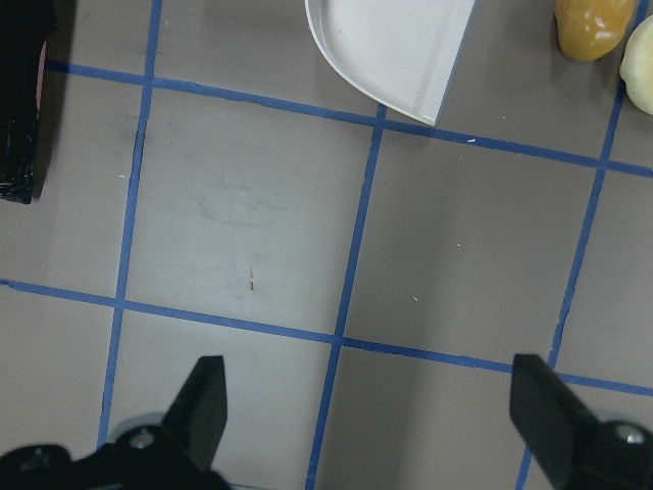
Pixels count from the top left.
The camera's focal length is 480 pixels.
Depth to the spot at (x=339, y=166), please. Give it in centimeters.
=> 49.7 centimeters
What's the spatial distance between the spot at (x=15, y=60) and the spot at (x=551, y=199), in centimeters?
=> 53.5 centimeters
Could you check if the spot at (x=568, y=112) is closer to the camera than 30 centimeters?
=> no
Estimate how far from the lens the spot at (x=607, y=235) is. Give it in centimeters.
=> 51.1 centimeters
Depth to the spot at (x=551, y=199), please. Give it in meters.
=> 0.505 meters
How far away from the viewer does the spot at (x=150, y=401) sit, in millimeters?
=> 529 millimeters
